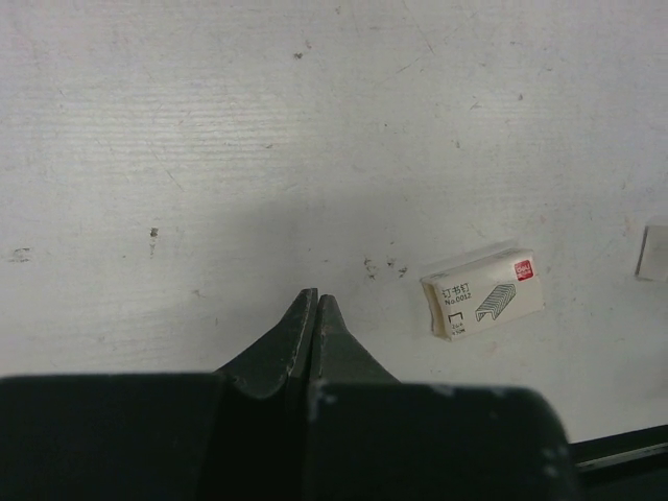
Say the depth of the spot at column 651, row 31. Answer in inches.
8.1 in.
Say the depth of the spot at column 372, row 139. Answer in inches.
7.3 in.
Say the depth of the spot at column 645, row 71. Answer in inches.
8.2 in.
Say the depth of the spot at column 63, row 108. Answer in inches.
6.3 in.
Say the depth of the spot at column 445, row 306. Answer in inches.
7.4 in.
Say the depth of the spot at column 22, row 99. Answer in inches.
6.2 in.
